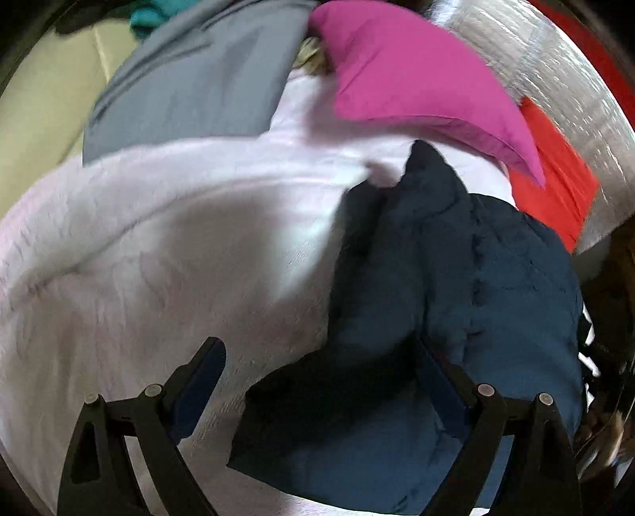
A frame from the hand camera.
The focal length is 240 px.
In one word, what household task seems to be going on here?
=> Folding
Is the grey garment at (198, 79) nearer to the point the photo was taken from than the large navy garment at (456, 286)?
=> No.
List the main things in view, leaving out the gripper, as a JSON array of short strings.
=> ["navy padded fabric item", "pale pinkish-white blanket", "magenta cushion or cloth", "grey folded fabric", "red fabric", "silver reflective sheet", "teal fabric", "cream padded surface"]
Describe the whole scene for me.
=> Two black gripper jaws reach in from the bottom of the photo, over a pale pinkish-white cover and a navy padded fabric item. Behind these are a grey fabric piece, a magenta cushion-like item, something red and a shiny silver sheet. A cream padded surface and a bit of teal fabric show at the top left.
